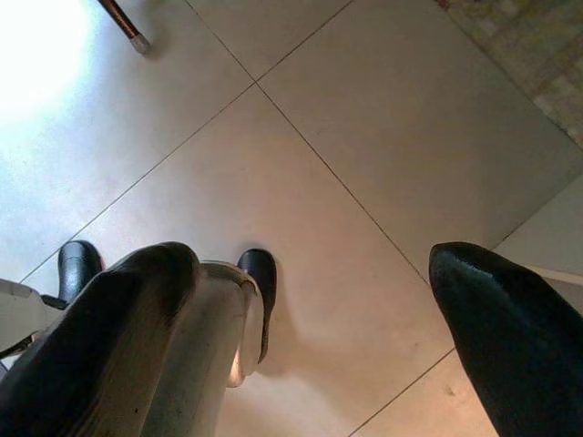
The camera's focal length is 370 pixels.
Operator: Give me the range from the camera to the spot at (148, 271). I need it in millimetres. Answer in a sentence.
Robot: Along the camera's viewing axis, the spot at (148, 271) is 75 mm out.
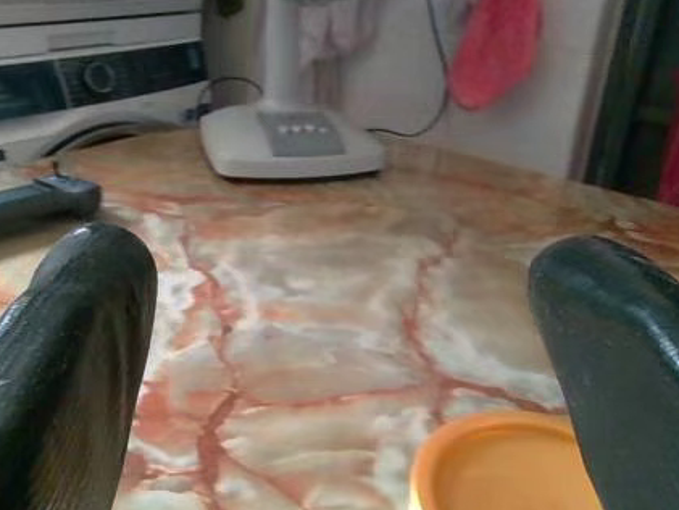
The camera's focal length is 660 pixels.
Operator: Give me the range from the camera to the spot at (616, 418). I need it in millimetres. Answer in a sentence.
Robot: Along the camera's viewing axis, the spot at (616, 418) is 82 mm out.
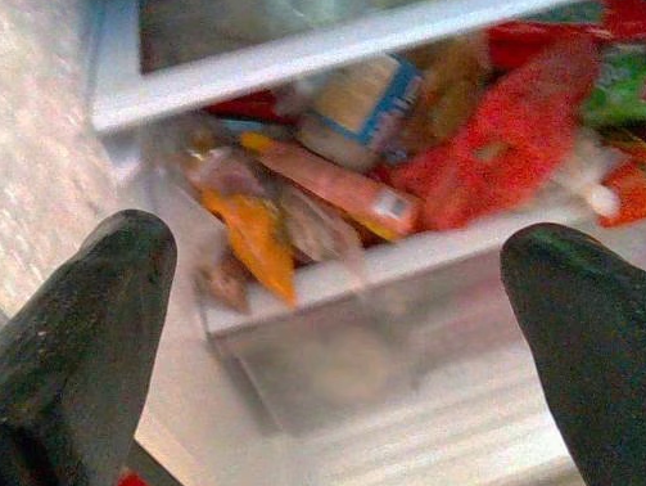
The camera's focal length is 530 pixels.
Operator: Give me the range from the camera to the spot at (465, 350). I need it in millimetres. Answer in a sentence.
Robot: Along the camera's viewing axis, the spot at (465, 350) is 616 mm out.
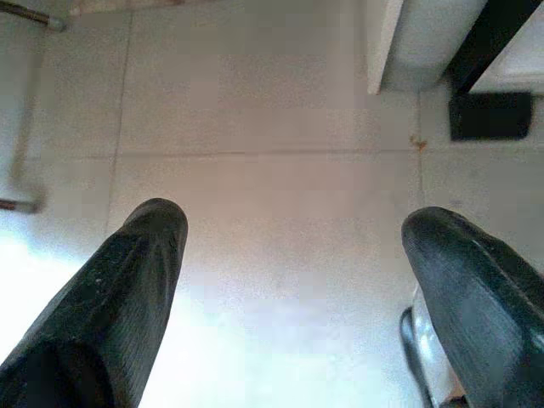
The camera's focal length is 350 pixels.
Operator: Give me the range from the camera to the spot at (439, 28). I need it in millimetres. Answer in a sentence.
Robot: Along the camera's viewing axis, the spot at (439, 28) is 475 mm out.
